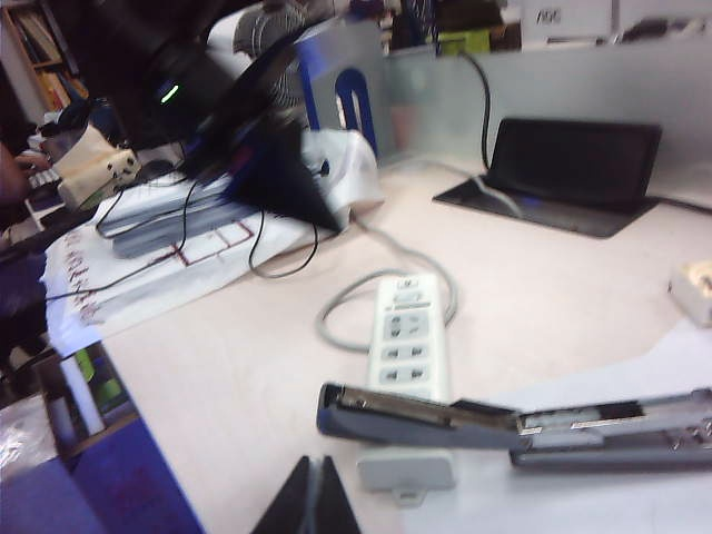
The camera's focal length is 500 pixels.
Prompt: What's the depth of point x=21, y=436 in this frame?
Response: about 118.1 centimetres

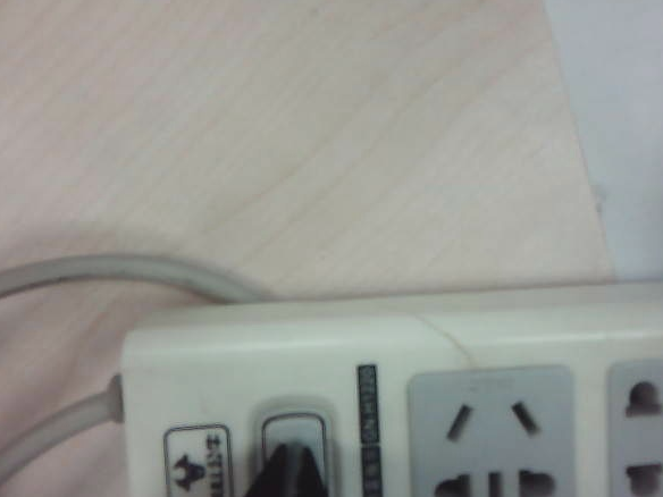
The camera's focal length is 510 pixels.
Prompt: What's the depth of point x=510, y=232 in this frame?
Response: about 14.2 centimetres

